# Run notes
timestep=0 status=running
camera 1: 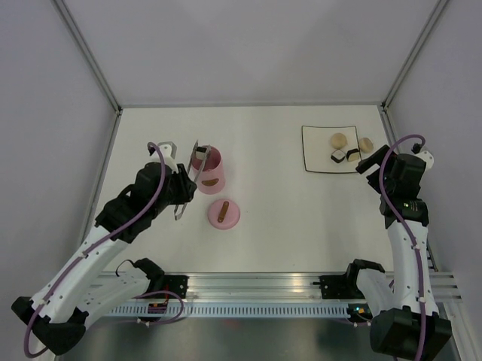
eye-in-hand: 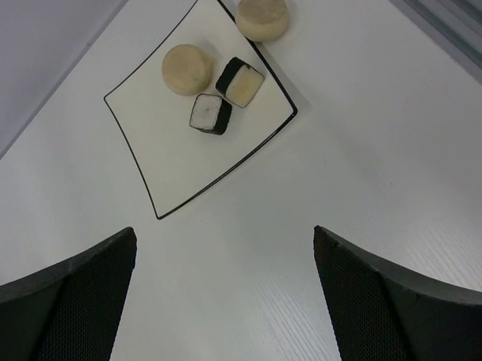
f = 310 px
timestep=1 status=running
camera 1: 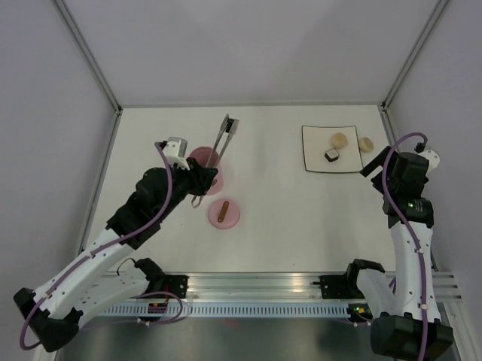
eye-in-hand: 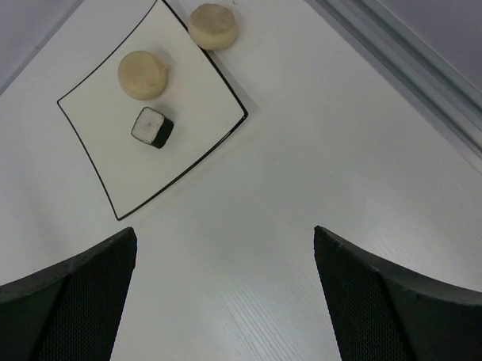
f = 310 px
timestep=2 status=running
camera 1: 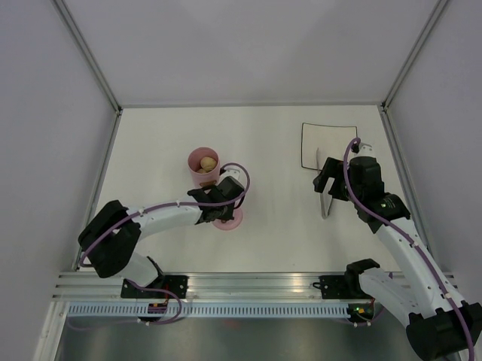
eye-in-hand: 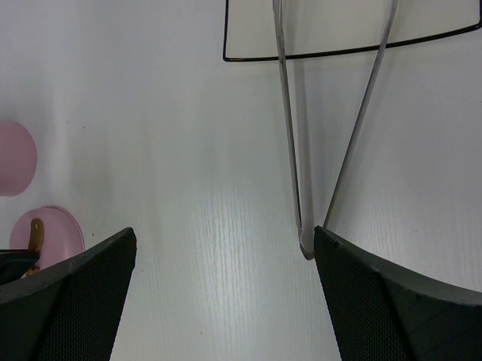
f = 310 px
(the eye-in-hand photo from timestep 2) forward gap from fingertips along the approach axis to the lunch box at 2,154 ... 0.200 m.
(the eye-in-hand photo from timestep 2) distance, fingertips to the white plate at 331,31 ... 0.245 m.
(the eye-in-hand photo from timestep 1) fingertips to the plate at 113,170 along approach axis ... 0.220 m.
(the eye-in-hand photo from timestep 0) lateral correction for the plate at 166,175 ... Left.
